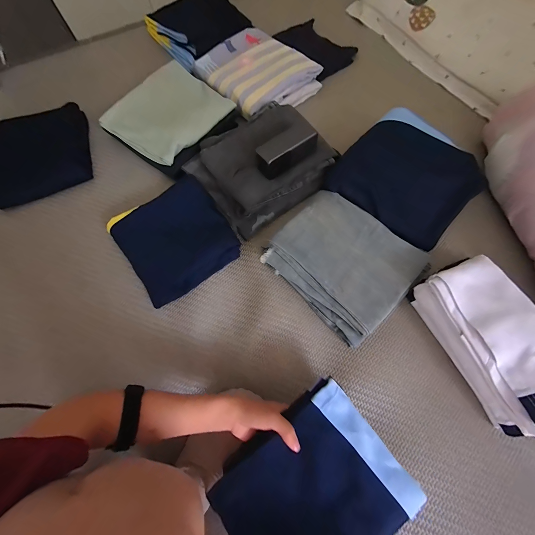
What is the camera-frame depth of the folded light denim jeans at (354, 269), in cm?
50.5
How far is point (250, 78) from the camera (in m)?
0.688
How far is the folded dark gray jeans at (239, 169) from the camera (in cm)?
57.8
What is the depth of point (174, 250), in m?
0.518
